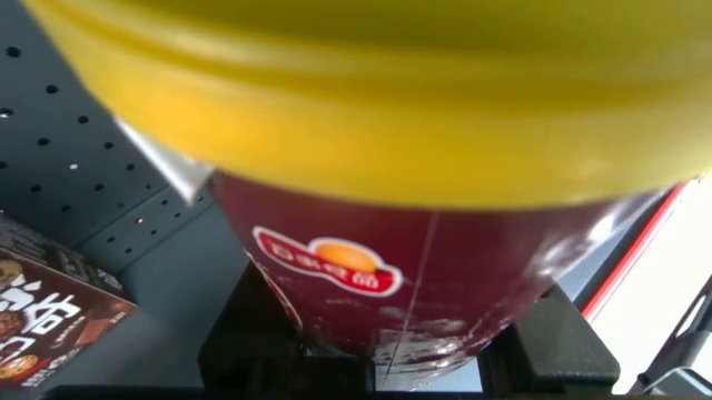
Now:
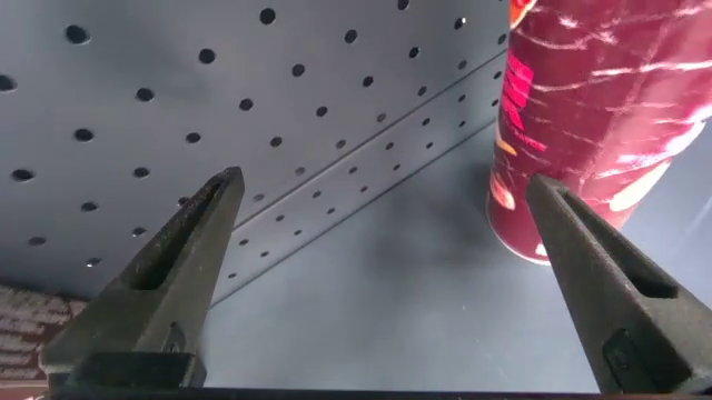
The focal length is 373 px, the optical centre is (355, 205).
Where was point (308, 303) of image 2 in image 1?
[210, 245]
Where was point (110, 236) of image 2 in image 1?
[75, 192]
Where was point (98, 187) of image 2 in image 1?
[75, 156]
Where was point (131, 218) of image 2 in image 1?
[91, 180]
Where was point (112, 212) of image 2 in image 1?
[80, 175]
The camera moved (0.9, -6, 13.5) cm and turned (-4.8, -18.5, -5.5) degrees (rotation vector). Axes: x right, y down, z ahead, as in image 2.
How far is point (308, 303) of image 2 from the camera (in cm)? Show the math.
Same point in image 1: (210, 245)
Lens distortion: small
Without the rotation = (210, 245) rotated by (4.8, 18.5, 5.5) degrees = (336, 204)
Disparity in y = 204 - 303 = -99 px
Pixels from centre = 204 - 205 = -1 px
Depth = (focal length * move down - pixels from centre * move ahead) / disparity = (373 * (-6) - (-1) * 13.5) / (-99) = (-2238 - (-13.5)) / (-99) = -2224.5 / (-99) = 22.5 cm
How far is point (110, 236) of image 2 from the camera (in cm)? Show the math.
Same point in image 1: (75, 192)
Lens distortion: small
Without the rotation = (75, 192) rotated by (4.8, 18.5, 5.5) degrees = (233, 147)
Disparity in x = 233 - 110 = 123 px
Pixels from centre = 233 - 355 = -122 px
Depth = (focal length * move right - pixels from centre * move ahead) / disparity = (373 * 0.9 - (-122) * 13.5) / 123 = (335.7 - (-1647)) / 123 = 1982.7 / 123 = 16.1 cm
